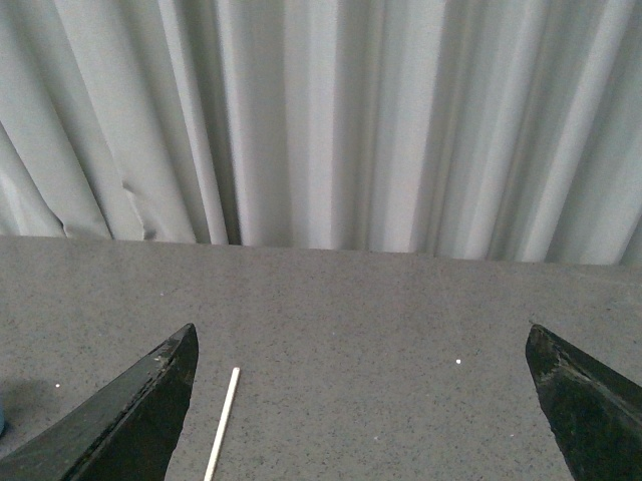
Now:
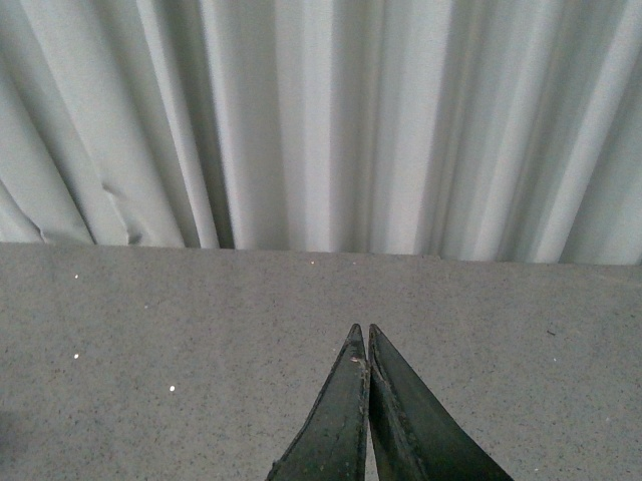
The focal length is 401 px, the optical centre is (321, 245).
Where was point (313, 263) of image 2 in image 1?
[315, 258]
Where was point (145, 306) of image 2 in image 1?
[161, 293]
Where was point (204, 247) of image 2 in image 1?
[214, 243]
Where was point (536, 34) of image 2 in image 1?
[518, 53]
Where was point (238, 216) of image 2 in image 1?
[246, 215]
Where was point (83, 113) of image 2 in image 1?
[110, 117]
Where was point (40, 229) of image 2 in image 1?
[63, 224]
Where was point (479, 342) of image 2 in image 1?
[466, 329]
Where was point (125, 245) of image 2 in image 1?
[141, 240]
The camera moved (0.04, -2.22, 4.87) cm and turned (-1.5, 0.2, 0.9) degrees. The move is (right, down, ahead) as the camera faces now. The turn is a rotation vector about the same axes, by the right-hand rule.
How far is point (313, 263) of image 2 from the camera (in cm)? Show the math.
Match in image 1: (315, 258)
Lens distortion: small
Corrected for the turn = (315, 258) rotated by (1.5, -0.2, -0.9) degrees = (314, 248)
Shift in y = 248 − 263 = -15 px
Pixels from centre = 248 − 245 = 3 px
Depth = (focal length × move down − pixels from centre × move ahead) / shift = (401 × (-2.22) − 3 × 4.87) / (-15) = (-890.22 − 14.61) / (-15) = -904.83 / (-15) = 60.3 cm
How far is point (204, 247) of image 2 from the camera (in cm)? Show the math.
Match in image 1: (214, 243)
Lens distortion: small
Corrected for the turn = (214, 243) rotated by (1.5, -0.2, -0.9) degrees = (212, 234)
Shift in y = 234 − 247 = -13 px
Pixels from centre = 234 − 245 = -11 px
Depth = (focal length × move down − pixels from centre × move ahead) / shift = (401 × (-2.22) − (-11) × 4.87) / (-13) = (-890.22 − (-53.57)) / (-13) = -836.65 / (-13) = 64.4 cm
